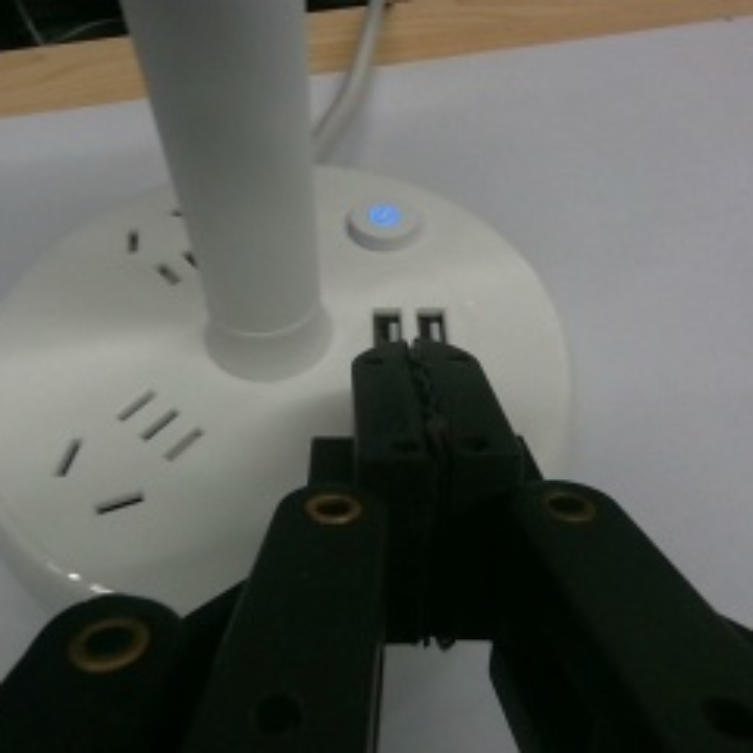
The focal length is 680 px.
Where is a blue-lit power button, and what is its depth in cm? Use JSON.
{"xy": [384, 224], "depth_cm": 15.1}
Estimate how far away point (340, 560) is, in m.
0.064
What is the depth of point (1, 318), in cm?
13.6
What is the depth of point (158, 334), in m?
0.133
